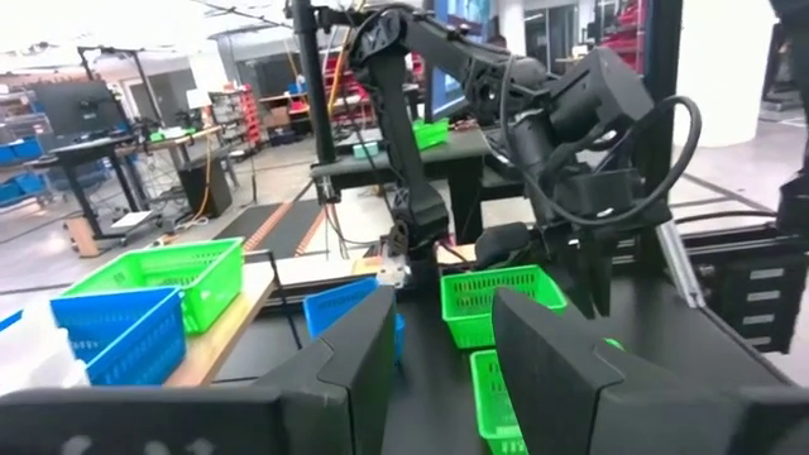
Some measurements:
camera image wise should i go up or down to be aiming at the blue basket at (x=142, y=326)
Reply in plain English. Down, in the camera frame.
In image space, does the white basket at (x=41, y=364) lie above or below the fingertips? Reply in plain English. The white basket at (x=41, y=364) appears below the fingertips in the photo.
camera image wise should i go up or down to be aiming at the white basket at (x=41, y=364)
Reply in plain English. Down, in the camera frame.
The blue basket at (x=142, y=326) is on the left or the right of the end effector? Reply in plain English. From what I can see, left.
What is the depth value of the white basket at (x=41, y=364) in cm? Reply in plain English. The depth is 19.9 cm.
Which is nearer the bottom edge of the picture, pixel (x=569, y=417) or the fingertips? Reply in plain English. Pixel (x=569, y=417) is closer to the bottom edge than the fingertips.
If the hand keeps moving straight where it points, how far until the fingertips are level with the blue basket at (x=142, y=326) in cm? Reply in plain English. I'd say 16.3 cm.
